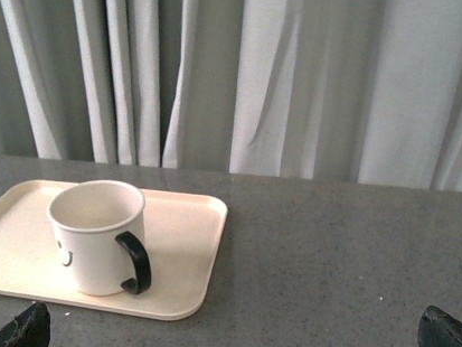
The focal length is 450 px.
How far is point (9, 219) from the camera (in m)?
0.573
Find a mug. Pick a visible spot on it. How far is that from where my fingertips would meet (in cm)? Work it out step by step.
Where the fingertips would meet: at (233, 318), depth ≈ 10.0 cm
Mug: at (97, 215), depth ≈ 48.7 cm
Ahead = object depth − fingertip depth = 48.7 − 10.0 = 38.7 cm
Right of the fingertips ≈ -11.7 cm
Down from the fingertips ≈ -2.5 cm
Total distance = √(ahead² + right² + down²) = √(38.7² + (-11.7)² + (-2.5)²) = 40.5 cm
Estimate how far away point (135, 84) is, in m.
0.632
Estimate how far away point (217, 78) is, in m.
0.630
